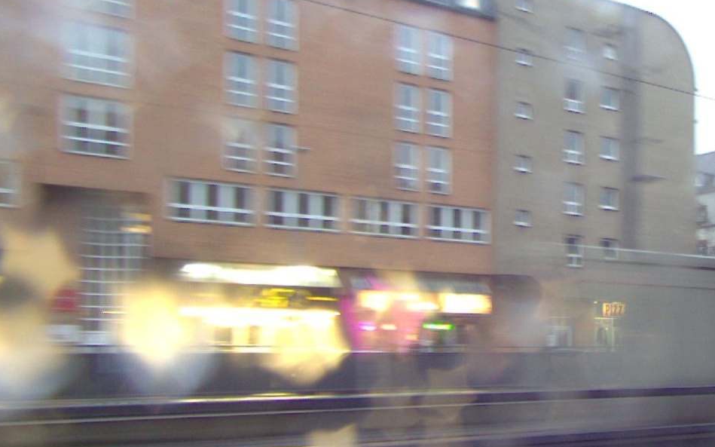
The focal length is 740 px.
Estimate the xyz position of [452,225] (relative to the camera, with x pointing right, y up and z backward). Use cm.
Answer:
(481, -3, -3756)

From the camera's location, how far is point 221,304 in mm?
33119

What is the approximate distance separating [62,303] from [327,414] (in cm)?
2447

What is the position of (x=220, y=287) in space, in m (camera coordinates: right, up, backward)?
(-4.67, -2.22, -27.39)

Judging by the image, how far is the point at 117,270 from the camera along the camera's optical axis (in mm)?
33469

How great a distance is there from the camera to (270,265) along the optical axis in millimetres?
34690

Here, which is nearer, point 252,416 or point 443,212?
point 252,416

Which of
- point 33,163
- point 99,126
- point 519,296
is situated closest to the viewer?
point 33,163

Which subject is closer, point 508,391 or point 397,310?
point 508,391

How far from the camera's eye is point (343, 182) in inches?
1413

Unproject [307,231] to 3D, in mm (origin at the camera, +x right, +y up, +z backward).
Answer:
(-2136, -373, -34992)

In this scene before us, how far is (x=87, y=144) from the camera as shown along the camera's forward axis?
35.7 meters

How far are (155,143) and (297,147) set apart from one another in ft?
22.1

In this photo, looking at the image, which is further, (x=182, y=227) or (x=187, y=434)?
(x=182, y=227)

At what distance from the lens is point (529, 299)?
38972mm

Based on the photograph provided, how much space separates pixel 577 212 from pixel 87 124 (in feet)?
77.4

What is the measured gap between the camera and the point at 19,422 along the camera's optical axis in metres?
9.85

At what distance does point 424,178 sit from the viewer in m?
37.1

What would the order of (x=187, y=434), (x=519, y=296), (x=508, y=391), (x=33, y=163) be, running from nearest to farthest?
1. (x=187, y=434)
2. (x=508, y=391)
3. (x=33, y=163)
4. (x=519, y=296)

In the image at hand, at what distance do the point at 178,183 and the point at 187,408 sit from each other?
87.8ft

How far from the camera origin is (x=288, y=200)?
35066mm

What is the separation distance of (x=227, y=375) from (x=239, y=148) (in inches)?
927

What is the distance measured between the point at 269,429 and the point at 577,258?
3109cm
